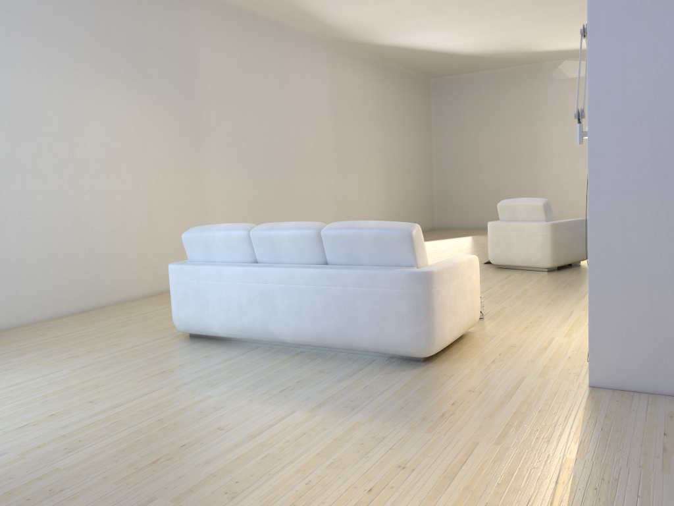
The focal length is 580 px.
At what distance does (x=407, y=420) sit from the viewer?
8.74 ft

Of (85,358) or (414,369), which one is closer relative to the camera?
(414,369)

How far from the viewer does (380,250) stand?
3578mm

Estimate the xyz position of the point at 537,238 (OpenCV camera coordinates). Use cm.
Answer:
(230, -17, 670)

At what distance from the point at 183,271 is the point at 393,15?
600 centimetres

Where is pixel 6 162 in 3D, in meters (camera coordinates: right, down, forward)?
(-2.87, -0.78, 5.06)

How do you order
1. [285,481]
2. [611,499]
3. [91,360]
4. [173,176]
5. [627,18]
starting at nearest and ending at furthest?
[611,499] < [285,481] < [627,18] < [91,360] < [173,176]

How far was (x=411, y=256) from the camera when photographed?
137 inches

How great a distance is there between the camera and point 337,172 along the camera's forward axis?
10076mm

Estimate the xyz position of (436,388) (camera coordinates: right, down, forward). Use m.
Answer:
(0.52, 0.71, 3.06)

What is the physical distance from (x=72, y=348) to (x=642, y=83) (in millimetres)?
4009

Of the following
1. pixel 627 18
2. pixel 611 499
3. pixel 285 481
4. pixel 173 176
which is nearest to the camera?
pixel 611 499

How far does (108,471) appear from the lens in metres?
2.30

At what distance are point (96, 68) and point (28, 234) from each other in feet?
5.97

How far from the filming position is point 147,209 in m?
6.42

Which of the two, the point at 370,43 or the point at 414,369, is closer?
the point at 414,369

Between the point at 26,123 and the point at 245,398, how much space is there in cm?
369

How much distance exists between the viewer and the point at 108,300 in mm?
5991

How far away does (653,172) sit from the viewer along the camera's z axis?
8.93 feet

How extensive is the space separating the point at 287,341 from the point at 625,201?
222 centimetres

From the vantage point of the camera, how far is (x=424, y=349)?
3426 millimetres

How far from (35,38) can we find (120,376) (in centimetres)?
350

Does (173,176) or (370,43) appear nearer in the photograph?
(173,176)
